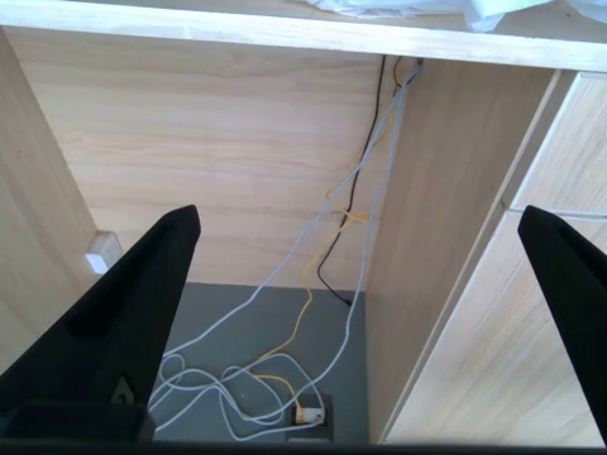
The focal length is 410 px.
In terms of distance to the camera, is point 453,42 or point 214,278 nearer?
point 453,42

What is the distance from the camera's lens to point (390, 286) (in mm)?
848

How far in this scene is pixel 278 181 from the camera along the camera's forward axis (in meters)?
0.981

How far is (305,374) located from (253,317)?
21.8 centimetres

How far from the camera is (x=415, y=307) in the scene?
652 mm

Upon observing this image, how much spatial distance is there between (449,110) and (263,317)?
2.690 feet

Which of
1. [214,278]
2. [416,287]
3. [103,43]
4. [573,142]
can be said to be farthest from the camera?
[214,278]

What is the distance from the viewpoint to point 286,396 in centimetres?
105.1

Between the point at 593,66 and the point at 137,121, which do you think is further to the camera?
the point at 137,121

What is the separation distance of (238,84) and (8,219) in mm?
496

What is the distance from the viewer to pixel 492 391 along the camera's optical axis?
1.957ft

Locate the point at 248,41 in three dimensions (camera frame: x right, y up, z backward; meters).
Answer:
(-0.032, 0.110, -0.256)

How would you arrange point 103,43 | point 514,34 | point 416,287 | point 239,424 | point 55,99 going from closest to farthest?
point 514,34, point 416,287, point 103,43, point 55,99, point 239,424

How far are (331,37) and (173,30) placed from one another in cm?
9.3

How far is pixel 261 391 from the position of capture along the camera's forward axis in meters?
1.064

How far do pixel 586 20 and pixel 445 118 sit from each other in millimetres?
295

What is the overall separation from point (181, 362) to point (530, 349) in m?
0.880

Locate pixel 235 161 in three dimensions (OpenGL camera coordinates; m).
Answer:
(-0.147, 0.144, -0.951)

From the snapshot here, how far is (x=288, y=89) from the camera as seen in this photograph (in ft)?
2.687

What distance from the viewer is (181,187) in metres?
1.020

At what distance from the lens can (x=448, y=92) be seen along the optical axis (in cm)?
55.2

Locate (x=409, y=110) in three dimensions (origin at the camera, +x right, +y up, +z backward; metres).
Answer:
(0.195, 0.214, -0.771)

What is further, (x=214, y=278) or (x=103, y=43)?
(x=214, y=278)
